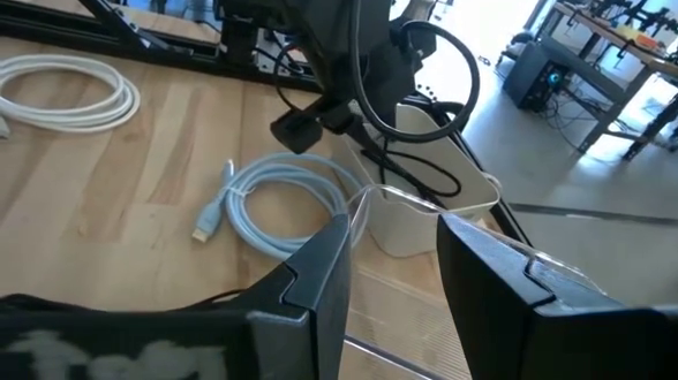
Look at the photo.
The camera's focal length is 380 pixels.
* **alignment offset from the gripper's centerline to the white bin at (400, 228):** right: 0.024 m and down: 0.139 m
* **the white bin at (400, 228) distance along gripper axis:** 0.251 m
